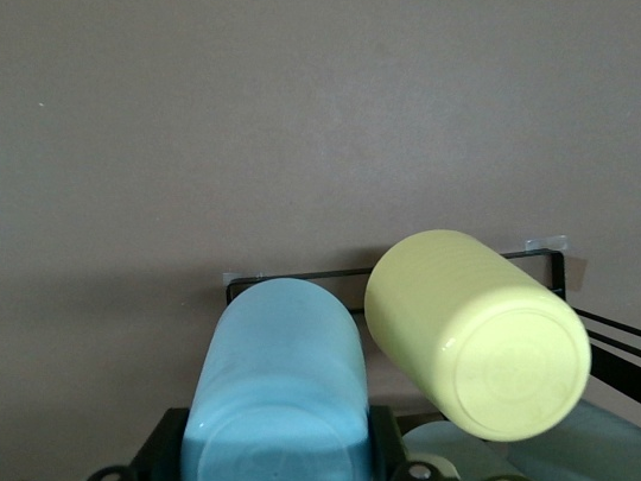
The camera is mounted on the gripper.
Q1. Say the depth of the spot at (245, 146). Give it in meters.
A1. 0.302m

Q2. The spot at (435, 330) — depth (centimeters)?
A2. 17.5cm

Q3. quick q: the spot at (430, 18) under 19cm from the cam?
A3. No

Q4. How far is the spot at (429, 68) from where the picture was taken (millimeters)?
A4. 310mm

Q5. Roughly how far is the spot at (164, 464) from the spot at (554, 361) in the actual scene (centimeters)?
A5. 13.8cm

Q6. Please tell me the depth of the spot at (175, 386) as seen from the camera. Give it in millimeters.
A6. 311mm

